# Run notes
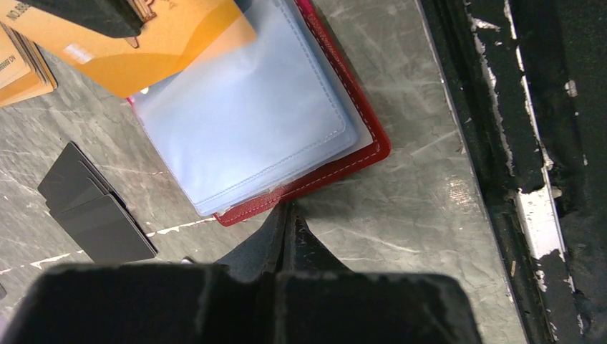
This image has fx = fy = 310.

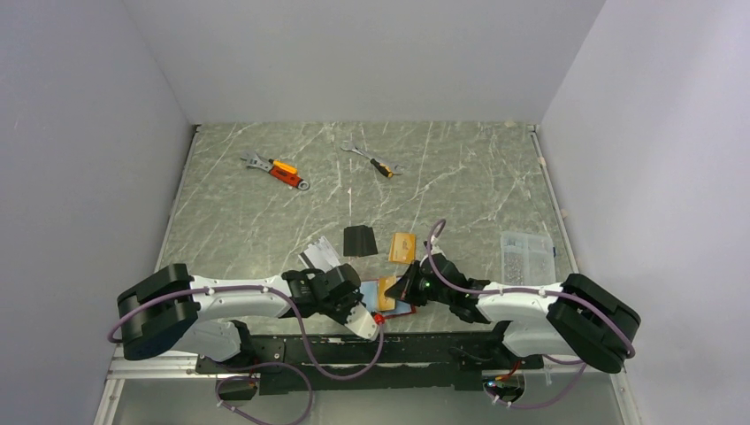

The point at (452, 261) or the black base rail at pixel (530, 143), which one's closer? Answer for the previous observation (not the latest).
the black base rail at pixel (530, 143)
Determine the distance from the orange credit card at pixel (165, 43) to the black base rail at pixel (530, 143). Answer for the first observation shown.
~0.132 meters
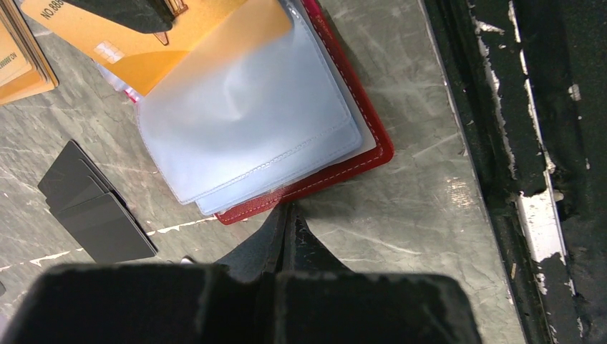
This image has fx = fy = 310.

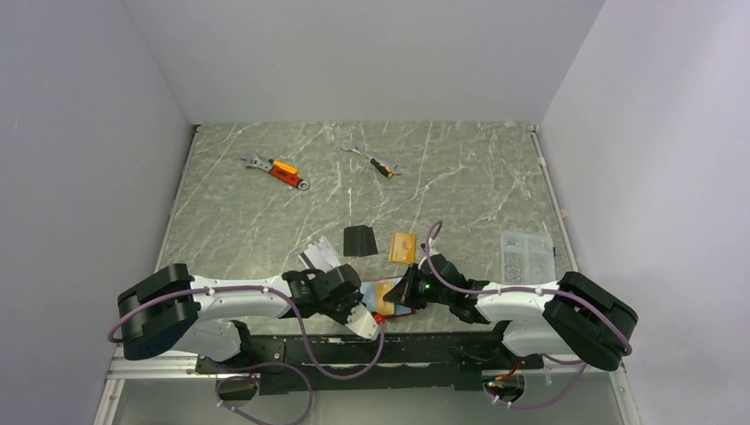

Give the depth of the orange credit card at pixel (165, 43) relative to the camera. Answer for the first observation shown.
~0.114 meters
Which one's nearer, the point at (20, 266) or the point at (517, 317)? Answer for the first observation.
the point at (517, 317)
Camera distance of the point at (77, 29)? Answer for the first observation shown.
~0.112 meters
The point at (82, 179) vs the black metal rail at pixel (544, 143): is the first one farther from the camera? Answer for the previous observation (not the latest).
yes
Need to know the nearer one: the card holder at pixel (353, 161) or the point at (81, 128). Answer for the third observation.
the card holder at pixel (353, 161)
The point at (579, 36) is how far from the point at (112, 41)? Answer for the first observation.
~0.151 meters
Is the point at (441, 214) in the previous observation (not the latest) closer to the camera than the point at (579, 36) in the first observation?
no
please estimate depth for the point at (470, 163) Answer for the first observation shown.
~0.111 meters
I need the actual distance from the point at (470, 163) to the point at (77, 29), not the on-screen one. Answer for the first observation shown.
~0.152 meters
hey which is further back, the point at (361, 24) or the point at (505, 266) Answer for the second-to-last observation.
the point at (505, 266)
